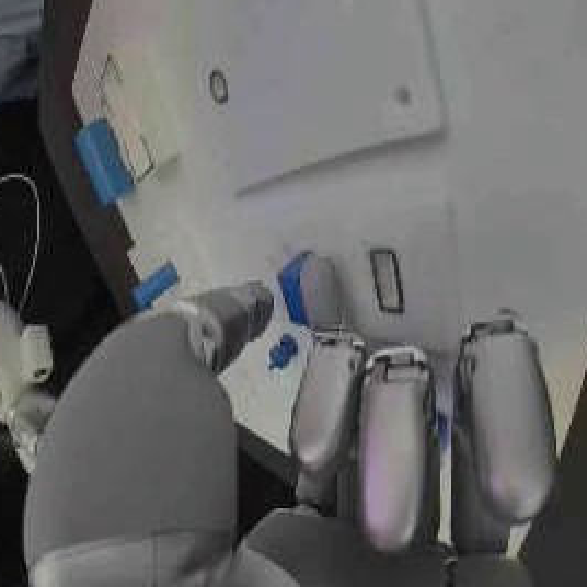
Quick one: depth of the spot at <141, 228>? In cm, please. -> 27.0 cm
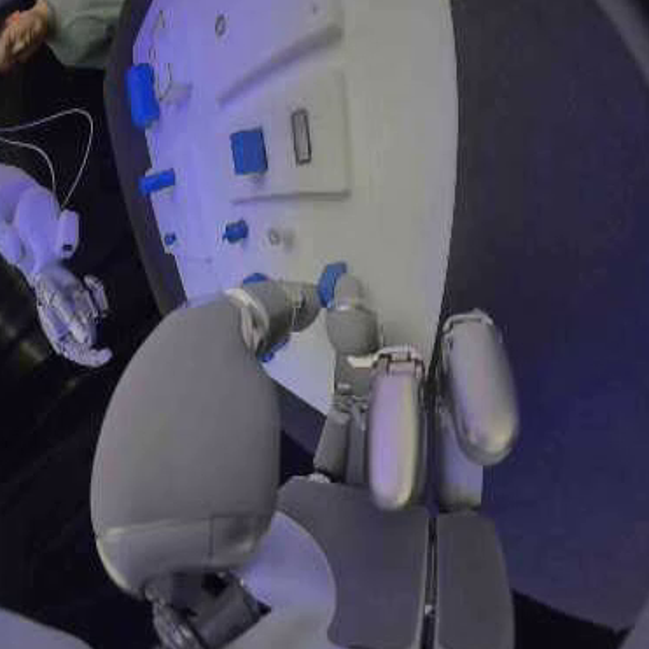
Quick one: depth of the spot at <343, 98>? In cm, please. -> 9.8 cm
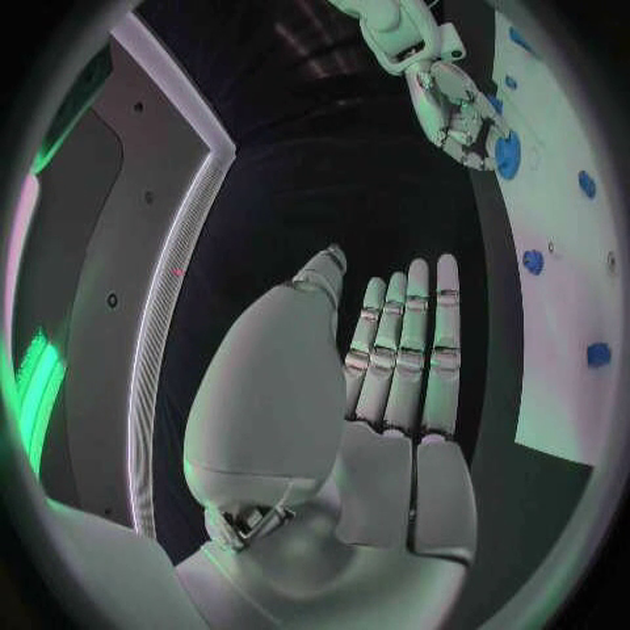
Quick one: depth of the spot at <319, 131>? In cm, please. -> 86.7 cm
